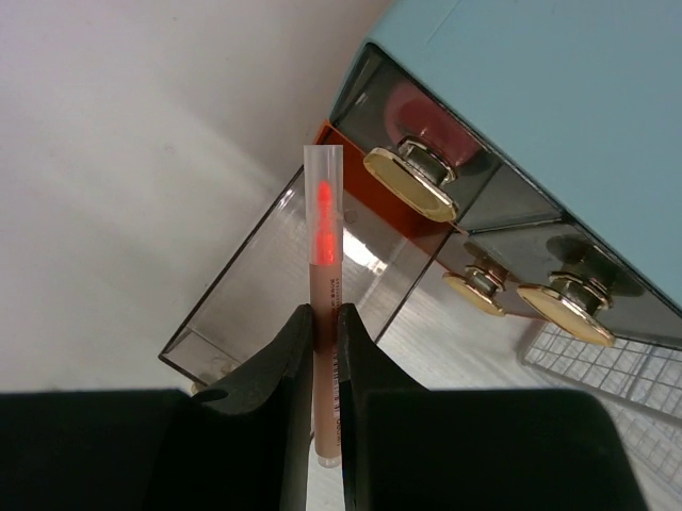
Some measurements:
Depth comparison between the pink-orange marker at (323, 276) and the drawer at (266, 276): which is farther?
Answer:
The drawer, I'd say.
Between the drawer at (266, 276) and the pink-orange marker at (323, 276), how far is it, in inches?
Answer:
The distance is about 4.9 in.
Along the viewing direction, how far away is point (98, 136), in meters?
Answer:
About 0.235 m from the camera.
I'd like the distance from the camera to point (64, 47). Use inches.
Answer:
Looks like 9.1 in.
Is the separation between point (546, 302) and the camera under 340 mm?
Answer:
yes
